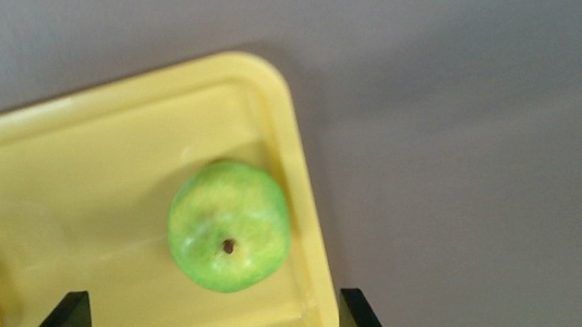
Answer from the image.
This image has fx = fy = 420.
The real-world width of the green apple is close to 0.075 metres.
The camera sees the tray at a depth of 0.308 metres.
From where the picture was taken, the green apple is about 0.251 metres away.
